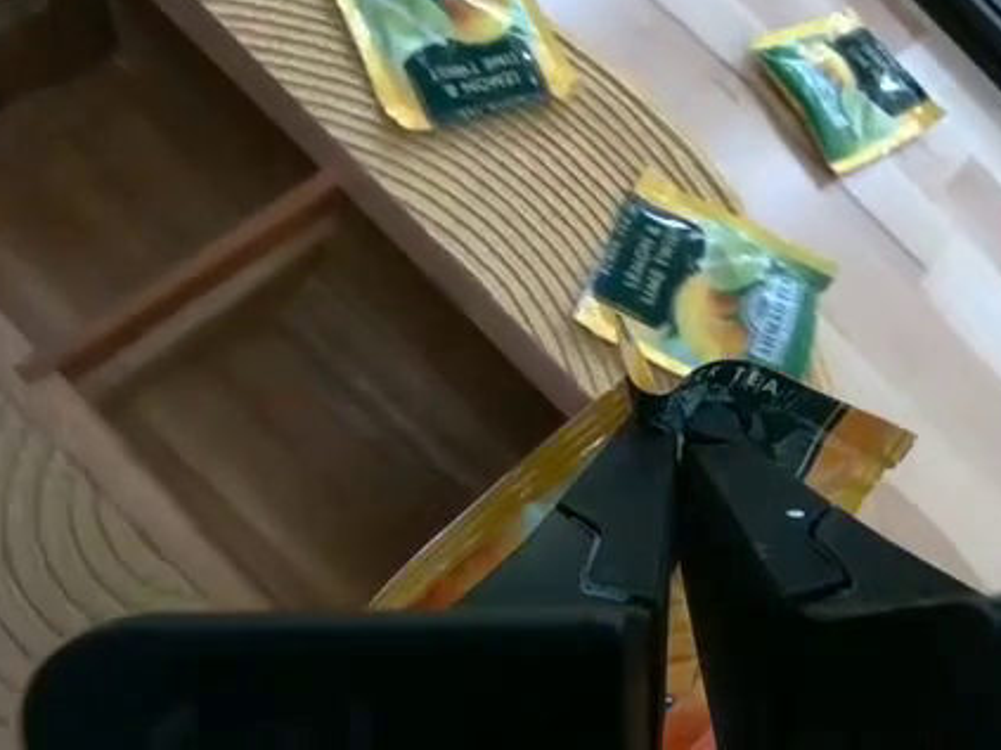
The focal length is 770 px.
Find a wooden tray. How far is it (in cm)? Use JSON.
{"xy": [124, 218], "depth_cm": 18.7}
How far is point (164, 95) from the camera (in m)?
0.202
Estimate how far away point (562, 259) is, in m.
0.239
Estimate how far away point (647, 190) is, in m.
0.260
